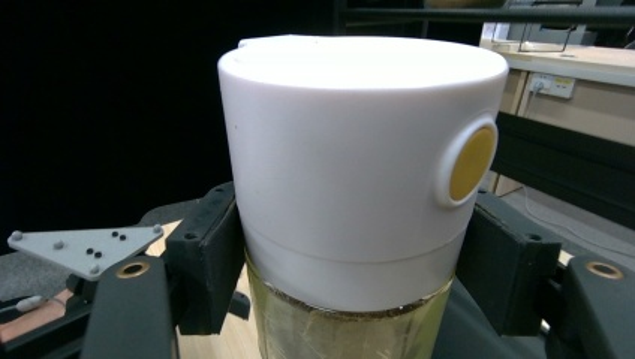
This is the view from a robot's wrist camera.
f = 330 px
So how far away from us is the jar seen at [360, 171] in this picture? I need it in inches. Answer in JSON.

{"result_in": 2.0}

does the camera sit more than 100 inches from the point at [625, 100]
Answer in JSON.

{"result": false}

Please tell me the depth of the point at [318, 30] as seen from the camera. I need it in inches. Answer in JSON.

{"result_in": 51.6}

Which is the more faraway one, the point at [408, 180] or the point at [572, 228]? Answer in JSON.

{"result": "point at [572, 228]"}

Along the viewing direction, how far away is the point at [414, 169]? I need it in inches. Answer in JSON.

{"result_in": 2.0}

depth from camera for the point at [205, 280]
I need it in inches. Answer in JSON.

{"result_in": 2.7}

